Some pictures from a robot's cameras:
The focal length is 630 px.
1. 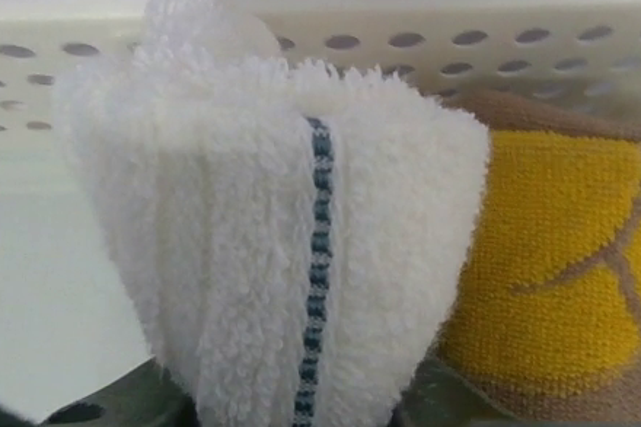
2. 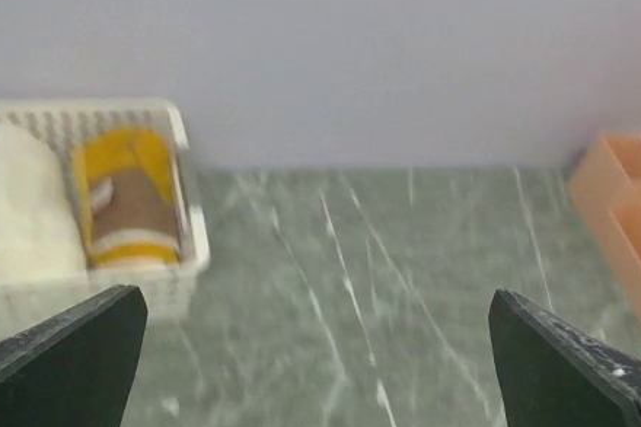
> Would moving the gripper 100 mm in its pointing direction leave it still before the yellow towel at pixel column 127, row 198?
Yes
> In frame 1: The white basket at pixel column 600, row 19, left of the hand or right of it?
right
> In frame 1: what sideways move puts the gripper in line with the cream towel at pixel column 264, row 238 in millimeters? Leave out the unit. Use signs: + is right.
-3
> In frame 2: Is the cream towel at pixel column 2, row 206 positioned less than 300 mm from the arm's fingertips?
No
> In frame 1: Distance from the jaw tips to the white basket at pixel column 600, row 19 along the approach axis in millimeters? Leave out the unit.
40
